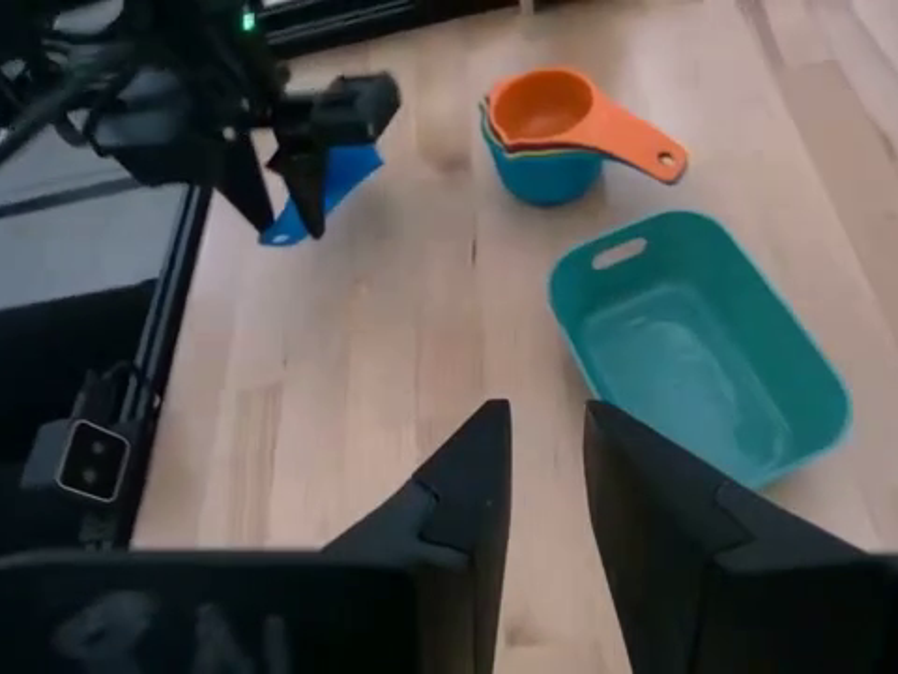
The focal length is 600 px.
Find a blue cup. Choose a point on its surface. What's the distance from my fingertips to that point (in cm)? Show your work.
Where the fingertips would meet: at (552, 437), depth ~ 10.9 cm
Blue cup: at (550, 176), depth ~ 41.4 cm
Ahead = object depth - fingertip depth = 41.4 - 10.9 = 30.5 cm
Right of the fingertips ~ 2.9 cm
Down from the fingertips ~ -12.7 cm
Total distance = sqrt(ahead**2 + right**2 + down**2) = sqrt(30.5**2 + 2.9**2 + (-12.7)**2) = 33.2 cm
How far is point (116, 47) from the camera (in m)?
0.290
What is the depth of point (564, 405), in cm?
36.0
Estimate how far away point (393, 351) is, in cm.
40.5
